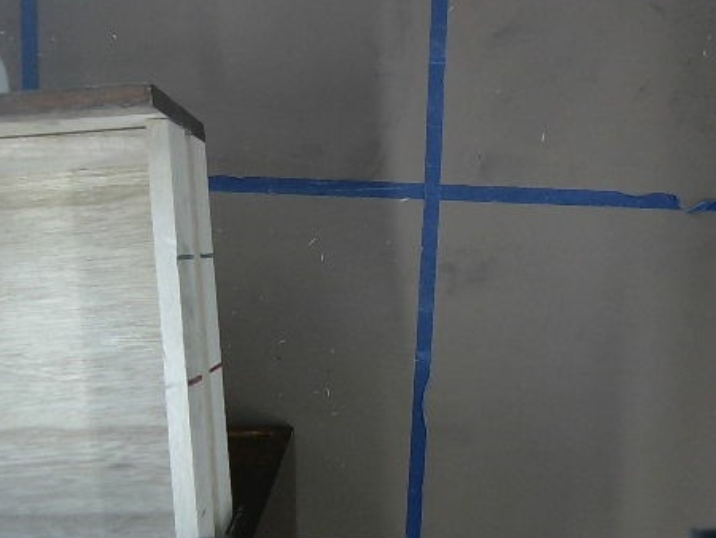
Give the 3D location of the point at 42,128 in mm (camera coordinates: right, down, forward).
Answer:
(-128, -57, 310)

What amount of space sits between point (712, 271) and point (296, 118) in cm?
27.5

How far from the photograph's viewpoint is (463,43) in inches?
17.36

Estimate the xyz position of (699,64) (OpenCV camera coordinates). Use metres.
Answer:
(0.205, -0.123, 0.436)

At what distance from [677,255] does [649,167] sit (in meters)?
0.058

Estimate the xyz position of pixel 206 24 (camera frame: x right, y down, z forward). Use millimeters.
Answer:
(-90, -145, 446)

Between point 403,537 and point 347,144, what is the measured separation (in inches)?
10.19

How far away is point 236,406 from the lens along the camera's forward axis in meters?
0.479

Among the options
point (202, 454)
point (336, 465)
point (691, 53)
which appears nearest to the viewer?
point (202, 454)

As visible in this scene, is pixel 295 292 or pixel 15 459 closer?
pixel 15 459

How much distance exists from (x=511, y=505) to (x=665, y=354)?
0.462ft

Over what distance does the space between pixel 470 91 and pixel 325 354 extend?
0.610 ft

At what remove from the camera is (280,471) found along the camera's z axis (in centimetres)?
48.3

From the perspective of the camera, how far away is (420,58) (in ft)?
1.454

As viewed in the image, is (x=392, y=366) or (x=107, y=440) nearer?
(x=107, y=440)

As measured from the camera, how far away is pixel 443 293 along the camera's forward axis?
463 mm

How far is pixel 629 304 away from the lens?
1.504ft

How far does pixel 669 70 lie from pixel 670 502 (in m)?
0.277

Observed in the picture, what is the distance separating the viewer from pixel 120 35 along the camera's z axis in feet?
1.474

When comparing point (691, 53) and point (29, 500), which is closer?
point (29, 500)

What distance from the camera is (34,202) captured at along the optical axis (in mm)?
355

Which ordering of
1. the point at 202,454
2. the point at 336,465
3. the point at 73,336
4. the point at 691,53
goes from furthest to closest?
the point at 336,465 > the point at 691,53 > the point at 73,336 > the point at 202,454

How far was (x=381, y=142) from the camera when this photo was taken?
451mm
